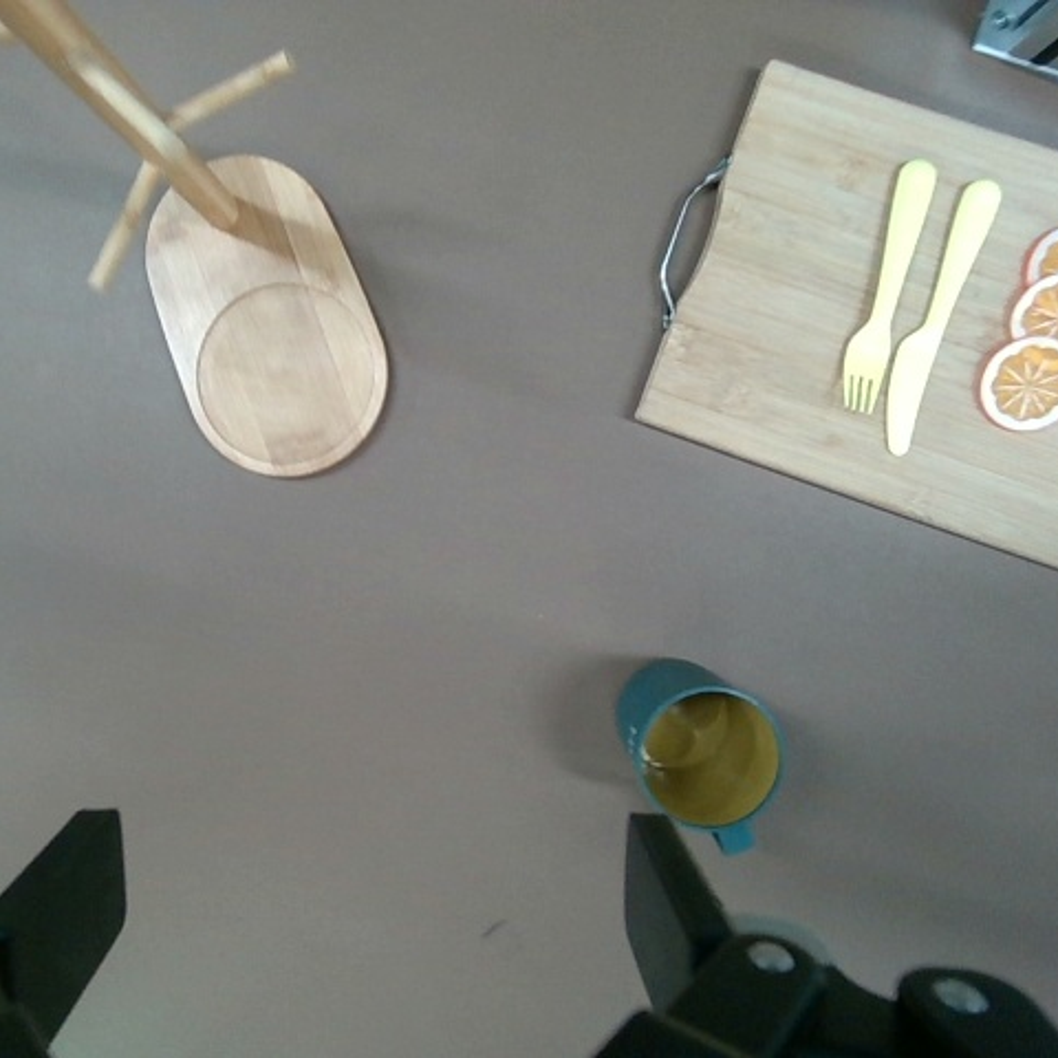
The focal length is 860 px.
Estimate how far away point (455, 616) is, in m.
0.578
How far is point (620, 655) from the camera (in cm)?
57.2
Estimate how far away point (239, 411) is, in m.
0.572
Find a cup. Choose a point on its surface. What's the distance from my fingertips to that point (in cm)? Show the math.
Where the fingertips would meet: at (374, 861), depth ≈ 16.4 cm
Cup: at (702, 754), depth ≈ 55.2 cm
Forward = object depth - fingertip depth = 55.2 - 16.4 = 38.8 cm
Right of the fingertips ≈ 18.8 cm
Down from the fingertips ≈ 7.8 cm
Total distance = sqrt(forward^2 + right^2 + down^2) = sqrt(38.8^2 + 18.8^2 + 7.8^2) = 43.8 cm
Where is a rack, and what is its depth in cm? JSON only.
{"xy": [267, 316], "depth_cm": 56.8}
